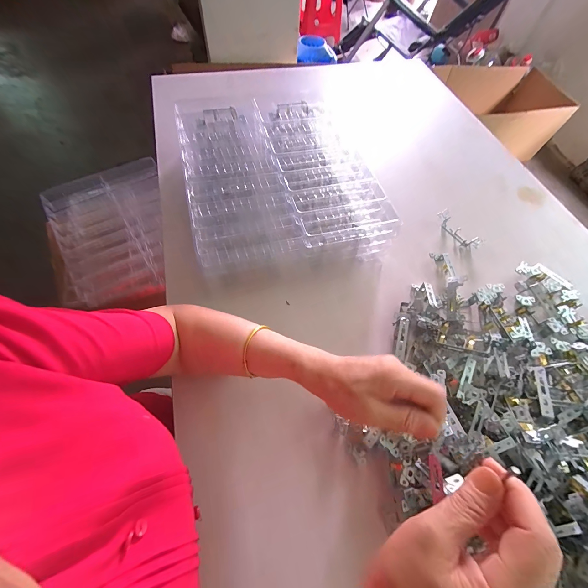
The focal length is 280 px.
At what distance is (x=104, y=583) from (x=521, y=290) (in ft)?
2.260

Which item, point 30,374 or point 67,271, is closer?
point 30,374

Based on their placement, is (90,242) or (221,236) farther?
(90,242)

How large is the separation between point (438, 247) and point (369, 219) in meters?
0.187

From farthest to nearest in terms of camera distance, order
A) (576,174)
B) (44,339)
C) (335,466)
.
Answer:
1. (576,174)
2. (335,466)
3. (44,339)

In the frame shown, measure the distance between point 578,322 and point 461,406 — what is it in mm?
298

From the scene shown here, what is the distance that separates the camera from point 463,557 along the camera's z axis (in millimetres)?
184

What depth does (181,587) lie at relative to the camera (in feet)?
0.743

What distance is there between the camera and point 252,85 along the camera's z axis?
84.8cm

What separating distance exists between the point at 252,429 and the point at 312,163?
50.2 cm

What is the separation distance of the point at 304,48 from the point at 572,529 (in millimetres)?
2636

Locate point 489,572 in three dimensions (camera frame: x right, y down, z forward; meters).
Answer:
(0.122, 0.174, 0.175)

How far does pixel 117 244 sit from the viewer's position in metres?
0.765

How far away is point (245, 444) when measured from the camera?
41.7cm

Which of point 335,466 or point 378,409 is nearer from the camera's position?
point 378,409

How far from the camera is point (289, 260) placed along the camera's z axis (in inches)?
18.56

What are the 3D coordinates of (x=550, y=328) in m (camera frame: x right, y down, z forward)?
(0.430, 0.057, 0.472)

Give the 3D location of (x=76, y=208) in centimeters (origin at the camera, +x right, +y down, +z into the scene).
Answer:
(-64.0, -25.2, 82.2)

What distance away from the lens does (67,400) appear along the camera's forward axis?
0.220 m

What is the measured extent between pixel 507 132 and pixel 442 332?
6.480 feet

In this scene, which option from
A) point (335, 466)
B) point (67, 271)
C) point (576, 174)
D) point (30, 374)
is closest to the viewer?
point (30, 374)

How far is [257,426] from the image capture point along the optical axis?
42.3 cm

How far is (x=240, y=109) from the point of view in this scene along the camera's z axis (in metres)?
0.633
